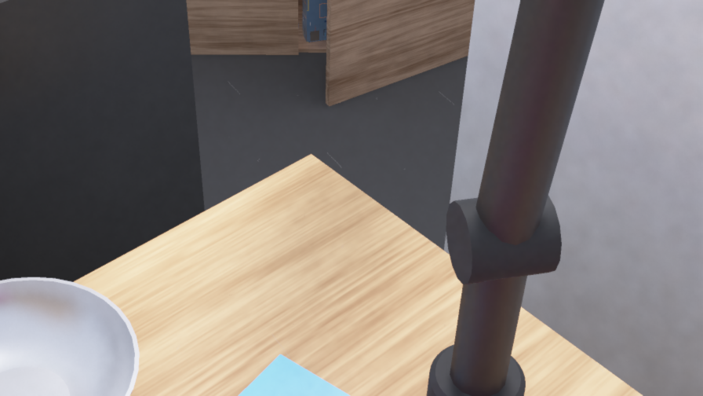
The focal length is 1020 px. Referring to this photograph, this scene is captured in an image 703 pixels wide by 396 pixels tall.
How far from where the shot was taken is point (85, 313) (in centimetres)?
76.2

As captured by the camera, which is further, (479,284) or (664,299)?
(664,299)

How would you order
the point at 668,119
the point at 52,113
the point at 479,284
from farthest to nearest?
the point at 52,113 > the point at 668,119 > the point at 479,284

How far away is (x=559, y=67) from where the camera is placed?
1.657 feet

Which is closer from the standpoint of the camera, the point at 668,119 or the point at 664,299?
the point at 668,119

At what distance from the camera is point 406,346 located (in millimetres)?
782

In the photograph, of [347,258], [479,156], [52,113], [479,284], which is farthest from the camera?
[479,156]

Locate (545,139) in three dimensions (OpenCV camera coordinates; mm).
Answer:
(103, -31, 542)

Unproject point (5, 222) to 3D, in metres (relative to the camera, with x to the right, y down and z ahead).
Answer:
(-0.346, 0.025, 1.015)

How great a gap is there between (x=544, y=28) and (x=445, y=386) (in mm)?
307

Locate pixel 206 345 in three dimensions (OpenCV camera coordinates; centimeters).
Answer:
(-11.1, 11.2, 77.8)

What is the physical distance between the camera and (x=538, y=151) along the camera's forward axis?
21.59 inches

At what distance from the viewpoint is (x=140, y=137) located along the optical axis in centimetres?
108.5

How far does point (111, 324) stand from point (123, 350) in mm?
26

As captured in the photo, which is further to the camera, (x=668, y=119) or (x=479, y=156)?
(x=479, y=156)

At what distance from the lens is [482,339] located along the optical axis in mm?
665

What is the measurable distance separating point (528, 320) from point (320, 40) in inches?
62.84

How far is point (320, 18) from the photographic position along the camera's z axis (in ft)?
7.490

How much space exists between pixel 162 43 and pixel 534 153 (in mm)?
584

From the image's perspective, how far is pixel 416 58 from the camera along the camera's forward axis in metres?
2.212

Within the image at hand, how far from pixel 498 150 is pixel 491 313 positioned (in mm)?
132

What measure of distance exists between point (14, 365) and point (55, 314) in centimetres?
4.7

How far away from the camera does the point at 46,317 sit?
76.8cm
